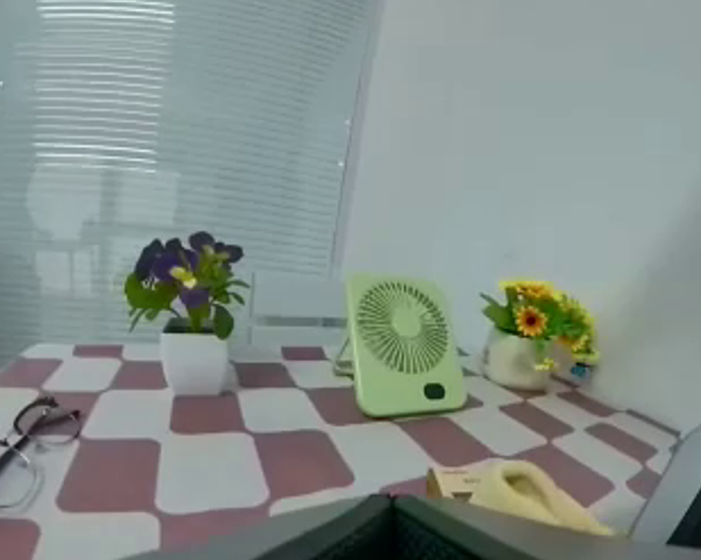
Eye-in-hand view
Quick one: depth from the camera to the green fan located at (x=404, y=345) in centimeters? 34.8 centimetres.
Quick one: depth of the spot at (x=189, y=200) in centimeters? 81.1 centimetres.
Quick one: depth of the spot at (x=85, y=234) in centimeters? 74.4 centimetres.
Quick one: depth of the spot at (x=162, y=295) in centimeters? 28.6 centimetres.
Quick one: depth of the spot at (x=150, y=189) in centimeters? 78.3 centimetres.
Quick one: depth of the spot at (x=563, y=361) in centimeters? 42.1 centimetres.
